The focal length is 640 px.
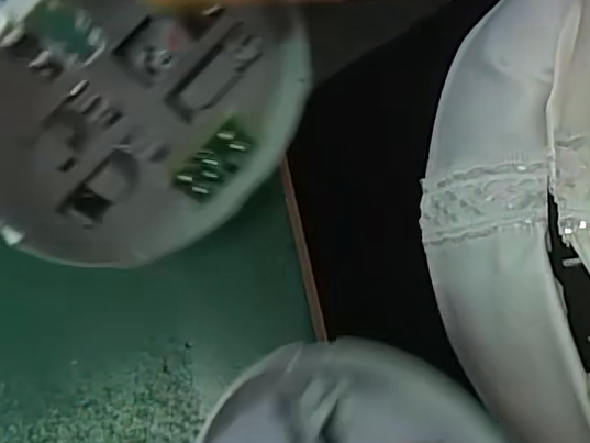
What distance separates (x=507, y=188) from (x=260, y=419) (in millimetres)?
185

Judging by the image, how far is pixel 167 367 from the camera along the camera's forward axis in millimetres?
255

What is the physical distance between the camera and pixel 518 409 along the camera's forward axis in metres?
0.33

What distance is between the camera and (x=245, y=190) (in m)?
0.24

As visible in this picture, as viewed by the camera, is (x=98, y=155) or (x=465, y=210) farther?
(x=465, y=210)

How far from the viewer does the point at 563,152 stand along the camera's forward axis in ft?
0.84

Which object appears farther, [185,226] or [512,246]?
[512,246]

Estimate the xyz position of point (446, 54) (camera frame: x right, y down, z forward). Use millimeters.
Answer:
(99, -109, 403)

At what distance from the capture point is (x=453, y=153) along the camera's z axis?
1.121ft

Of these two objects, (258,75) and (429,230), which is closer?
(258,75)

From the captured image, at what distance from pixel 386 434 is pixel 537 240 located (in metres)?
0.15

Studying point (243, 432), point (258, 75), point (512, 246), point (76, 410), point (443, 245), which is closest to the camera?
point (243, 432)

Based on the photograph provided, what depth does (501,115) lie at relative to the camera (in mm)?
322

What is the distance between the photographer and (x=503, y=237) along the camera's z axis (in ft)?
1.01

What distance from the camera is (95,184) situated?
0.20 meters

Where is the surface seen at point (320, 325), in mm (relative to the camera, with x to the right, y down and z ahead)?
(10, 41, 256)

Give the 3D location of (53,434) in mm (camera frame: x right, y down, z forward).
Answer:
(-91, 80, 253)

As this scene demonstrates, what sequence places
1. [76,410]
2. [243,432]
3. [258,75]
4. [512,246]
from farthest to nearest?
[512,246] > [76,410] > [258,75] > [243,432]

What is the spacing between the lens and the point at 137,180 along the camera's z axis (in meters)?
0.21

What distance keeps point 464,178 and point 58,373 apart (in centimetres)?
21.2

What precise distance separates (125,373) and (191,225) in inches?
2.65
